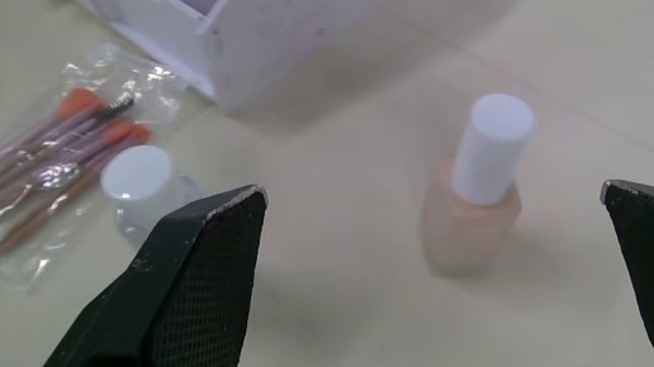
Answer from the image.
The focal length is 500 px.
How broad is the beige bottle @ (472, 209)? Around 3.8 centimeters.
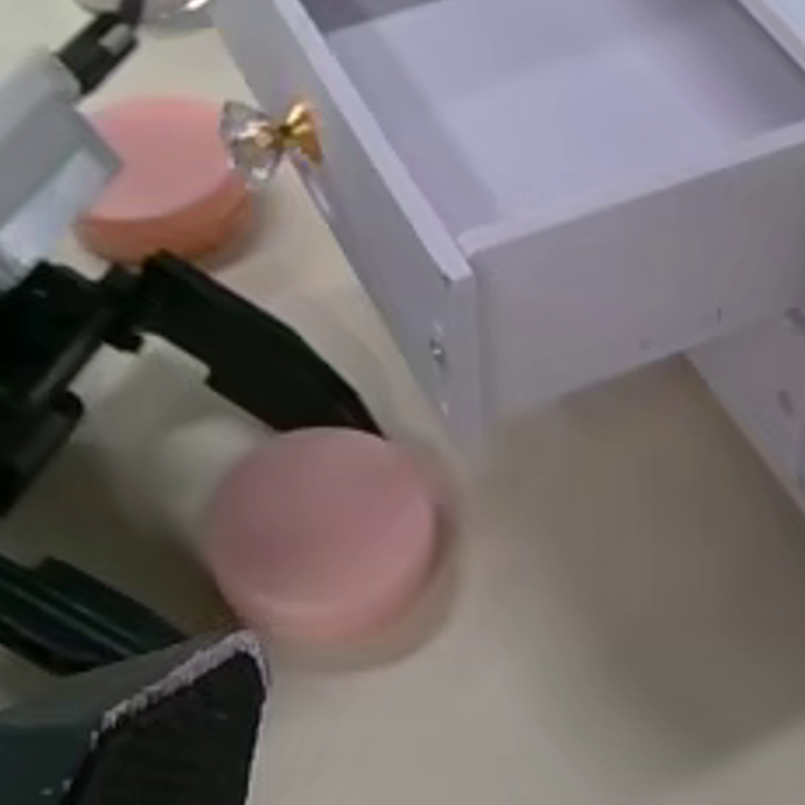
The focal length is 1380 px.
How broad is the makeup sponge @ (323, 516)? Around 5.4 centimeters.
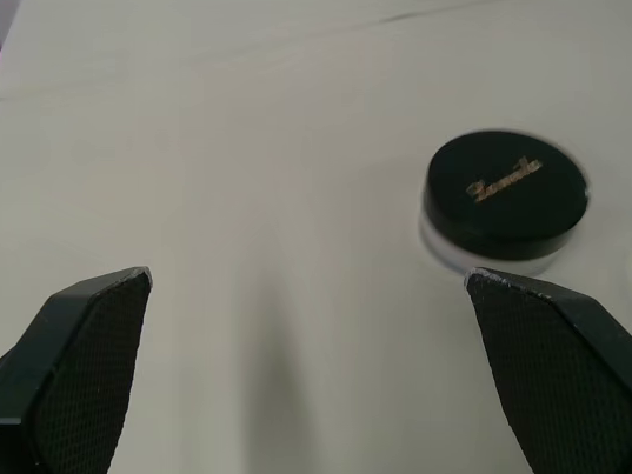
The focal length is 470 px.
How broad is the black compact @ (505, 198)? Around 5.1 centimeters.
